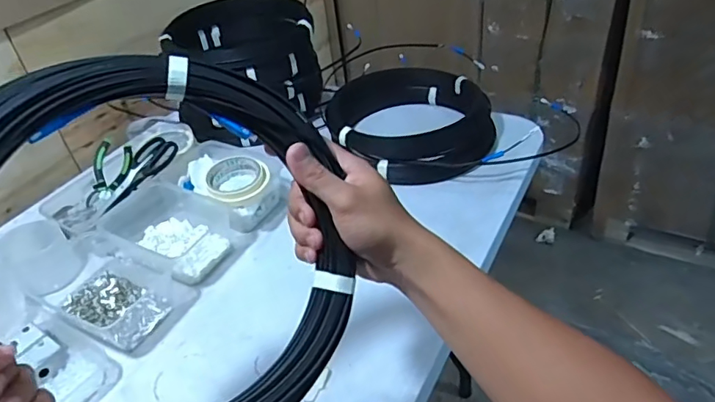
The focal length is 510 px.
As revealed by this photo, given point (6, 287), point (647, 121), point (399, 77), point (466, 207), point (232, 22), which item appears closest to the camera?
point (6, 287)

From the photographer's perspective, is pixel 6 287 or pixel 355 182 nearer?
pixel 355 182

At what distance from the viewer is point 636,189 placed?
1.498 meters

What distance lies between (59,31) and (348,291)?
35.27 inches

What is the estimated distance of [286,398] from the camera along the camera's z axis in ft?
1.256

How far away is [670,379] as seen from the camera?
124.6cm

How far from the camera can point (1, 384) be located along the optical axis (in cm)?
31.8

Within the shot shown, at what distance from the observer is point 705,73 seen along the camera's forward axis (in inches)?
47.05

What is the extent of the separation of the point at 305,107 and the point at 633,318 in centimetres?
108.4

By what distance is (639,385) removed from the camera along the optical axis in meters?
0.342

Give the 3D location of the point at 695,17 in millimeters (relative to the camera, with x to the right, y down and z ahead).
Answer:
(752, -407, 1144)

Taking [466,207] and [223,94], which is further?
[466,207]

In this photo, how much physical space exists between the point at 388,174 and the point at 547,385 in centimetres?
49.8

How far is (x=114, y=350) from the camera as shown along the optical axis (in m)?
0.633

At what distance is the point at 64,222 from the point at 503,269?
1321mm

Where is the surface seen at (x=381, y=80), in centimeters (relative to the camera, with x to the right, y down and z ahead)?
(4.3, -21.9, 93.3)

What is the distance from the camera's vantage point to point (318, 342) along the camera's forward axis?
0.395m

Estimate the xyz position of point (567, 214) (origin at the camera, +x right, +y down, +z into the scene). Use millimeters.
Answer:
(681, 44, 1672)

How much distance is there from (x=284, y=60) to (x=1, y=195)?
58.2 centimetres

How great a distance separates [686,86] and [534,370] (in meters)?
1.179

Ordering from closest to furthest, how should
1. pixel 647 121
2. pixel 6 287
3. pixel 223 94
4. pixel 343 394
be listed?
pixel 223 94 < pixel 343 394 < pixel 6 287 < pixel 647 121

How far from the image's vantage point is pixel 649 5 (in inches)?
46.79

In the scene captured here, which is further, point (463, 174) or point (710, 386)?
point (710, 386)
